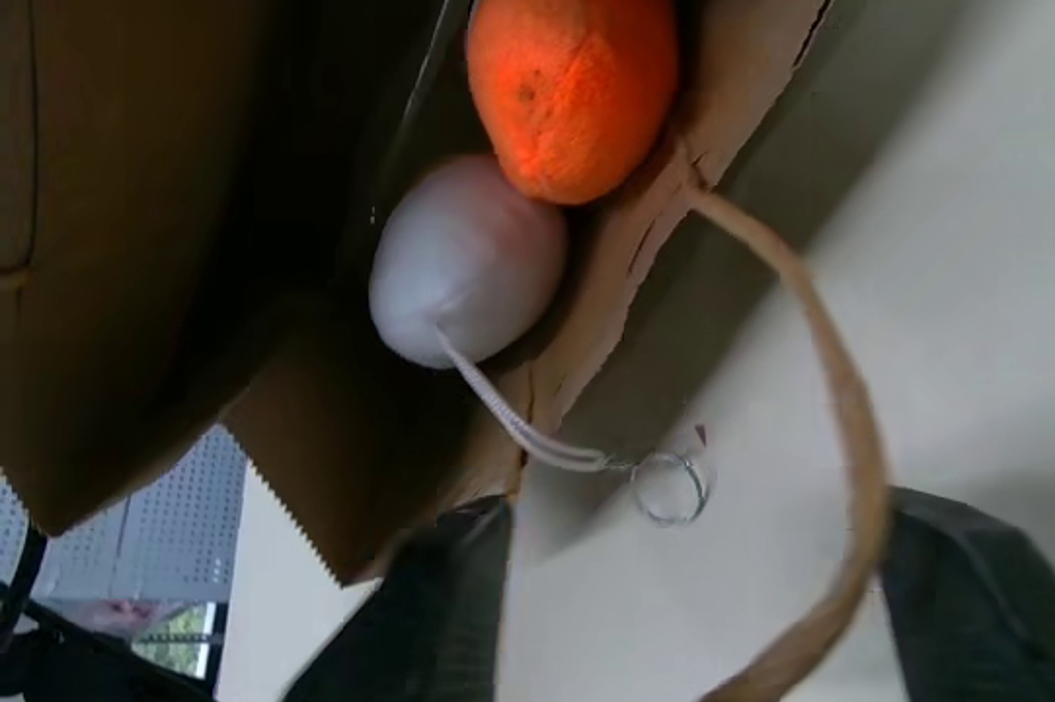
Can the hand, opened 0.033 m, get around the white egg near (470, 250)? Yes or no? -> No.
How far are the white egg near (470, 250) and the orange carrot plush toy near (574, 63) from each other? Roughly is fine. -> 0.05 m.
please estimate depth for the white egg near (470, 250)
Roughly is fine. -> 0.17 m.
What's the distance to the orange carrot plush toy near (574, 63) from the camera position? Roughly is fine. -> 0.15 m.
